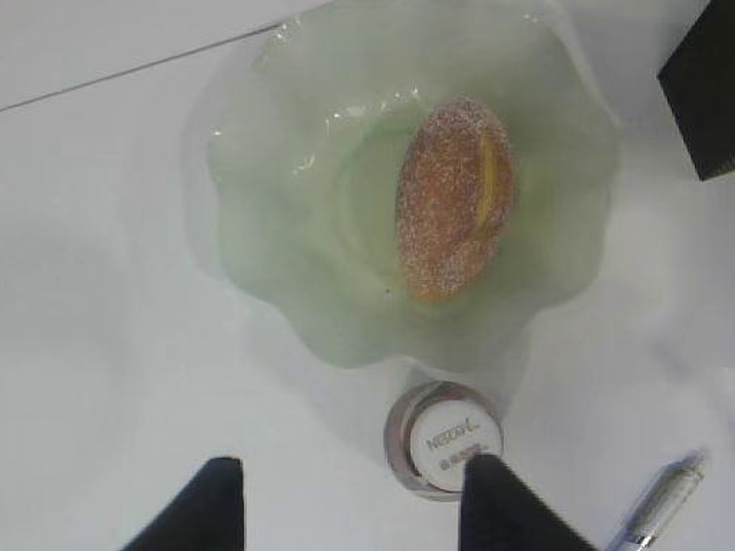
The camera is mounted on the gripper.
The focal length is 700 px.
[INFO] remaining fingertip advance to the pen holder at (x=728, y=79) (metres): 0.279
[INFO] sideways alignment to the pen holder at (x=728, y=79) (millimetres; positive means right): 193
